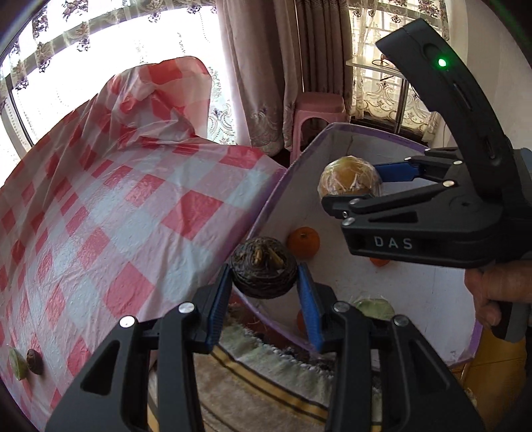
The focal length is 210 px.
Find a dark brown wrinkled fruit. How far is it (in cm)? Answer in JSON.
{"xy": [264, 270], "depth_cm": 10.8}
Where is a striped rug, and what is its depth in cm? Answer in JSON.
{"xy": [266, 382], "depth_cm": 11.0}
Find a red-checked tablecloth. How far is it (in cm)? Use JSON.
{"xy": [116, 206], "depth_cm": 24.2}
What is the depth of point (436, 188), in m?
0.07
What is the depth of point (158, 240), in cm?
19.4
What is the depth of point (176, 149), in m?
0.31
